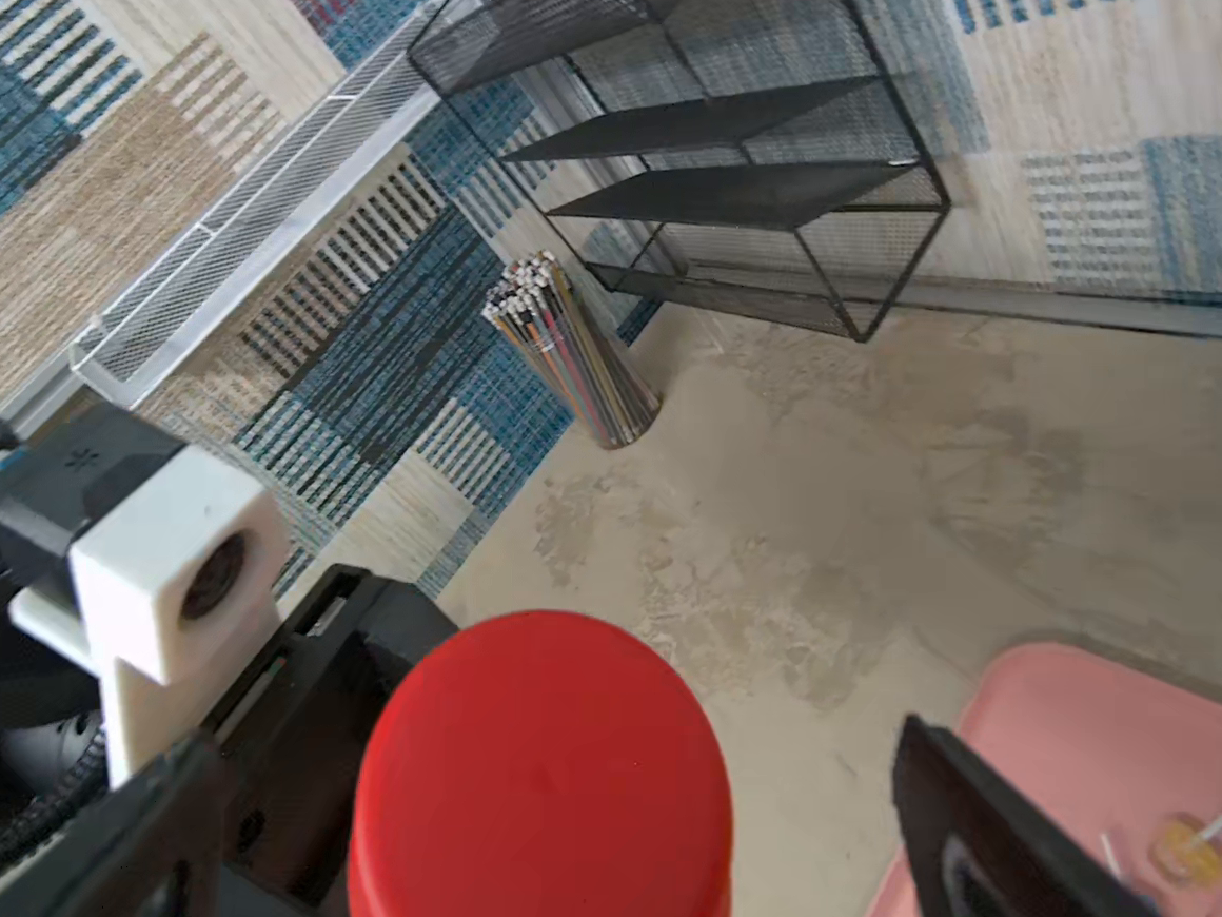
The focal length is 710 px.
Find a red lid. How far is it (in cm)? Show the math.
Location: (544, 786)
Endpoints: (355, 812), (730, 812)
Size in pixels = 730 - 355 = 375 px
True size ≈ 6.0 cm
Distance = focal length × true size / size in pixels = 710 × 6.0 / 375 = 11.4 cm
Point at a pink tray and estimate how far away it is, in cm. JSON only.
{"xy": [1105, 742], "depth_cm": 33.6}
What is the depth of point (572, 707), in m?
0.13
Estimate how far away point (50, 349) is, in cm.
61.2
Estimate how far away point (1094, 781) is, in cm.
32.9
